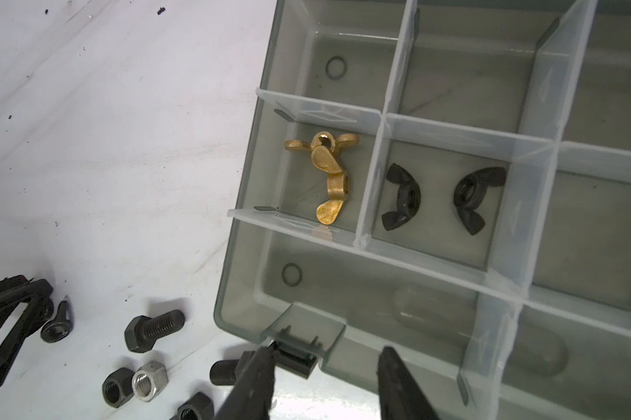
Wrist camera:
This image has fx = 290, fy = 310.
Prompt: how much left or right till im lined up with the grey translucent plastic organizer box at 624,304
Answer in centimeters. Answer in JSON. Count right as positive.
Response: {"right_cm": 16.1}

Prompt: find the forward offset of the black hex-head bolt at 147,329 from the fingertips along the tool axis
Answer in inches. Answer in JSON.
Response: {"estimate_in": 3.9}

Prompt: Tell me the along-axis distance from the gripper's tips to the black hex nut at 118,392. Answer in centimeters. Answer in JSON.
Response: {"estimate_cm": 8.9}

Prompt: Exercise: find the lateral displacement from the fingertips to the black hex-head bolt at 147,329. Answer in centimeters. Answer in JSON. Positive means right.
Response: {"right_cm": -14.0}

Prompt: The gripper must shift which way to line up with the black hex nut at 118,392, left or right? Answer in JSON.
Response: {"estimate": "left"}

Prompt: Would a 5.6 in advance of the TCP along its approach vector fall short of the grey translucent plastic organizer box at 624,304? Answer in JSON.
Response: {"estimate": false}

